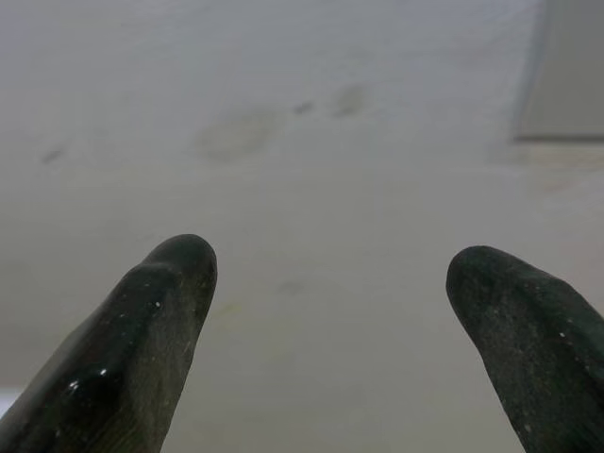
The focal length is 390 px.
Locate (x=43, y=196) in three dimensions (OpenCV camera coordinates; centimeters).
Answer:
(-24.7, -2.6, 36.1)

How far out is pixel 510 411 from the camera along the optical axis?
0.259 feet

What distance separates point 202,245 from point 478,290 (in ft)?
0.224

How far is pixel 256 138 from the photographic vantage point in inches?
13.43

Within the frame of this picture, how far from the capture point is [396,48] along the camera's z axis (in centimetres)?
31.4

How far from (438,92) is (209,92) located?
7.65 inches

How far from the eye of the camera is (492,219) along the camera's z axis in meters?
0.375

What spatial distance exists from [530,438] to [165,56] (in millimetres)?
340

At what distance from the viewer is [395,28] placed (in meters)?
0.308

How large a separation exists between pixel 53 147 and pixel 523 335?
1.283ft

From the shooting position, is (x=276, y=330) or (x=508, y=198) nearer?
(x=508, y=198)

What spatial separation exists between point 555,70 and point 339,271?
25.9 cm

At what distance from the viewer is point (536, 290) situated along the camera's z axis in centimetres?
7.4

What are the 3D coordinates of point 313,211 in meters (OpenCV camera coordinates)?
(0.008, -0.012, 0.369)

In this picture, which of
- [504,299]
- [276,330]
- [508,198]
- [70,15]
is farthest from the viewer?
[276,330]

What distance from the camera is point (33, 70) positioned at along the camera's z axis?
318 mm

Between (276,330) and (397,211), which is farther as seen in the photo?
(276,330)

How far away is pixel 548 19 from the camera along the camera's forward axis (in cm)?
30.5

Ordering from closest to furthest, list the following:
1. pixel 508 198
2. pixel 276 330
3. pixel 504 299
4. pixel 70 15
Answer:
pixel 504 299, pixel 70 15, pixel 508 198, pixel 276 330

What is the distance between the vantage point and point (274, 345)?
430mm

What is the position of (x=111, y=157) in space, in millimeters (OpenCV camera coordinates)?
(-175, -61, 347)

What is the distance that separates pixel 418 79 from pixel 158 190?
0.253 meters

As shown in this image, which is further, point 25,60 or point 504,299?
point 25,60
